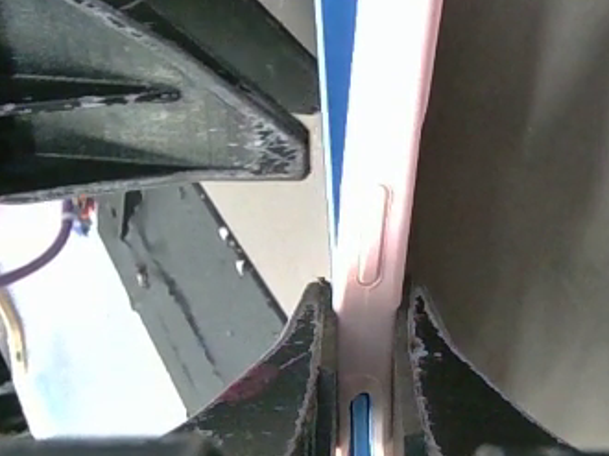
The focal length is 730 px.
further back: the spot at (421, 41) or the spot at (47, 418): The spot at (47, 418)
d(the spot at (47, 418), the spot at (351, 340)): 27.5 inches
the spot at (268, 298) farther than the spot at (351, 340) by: 6.4 inches
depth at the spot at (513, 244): 6.2 inches
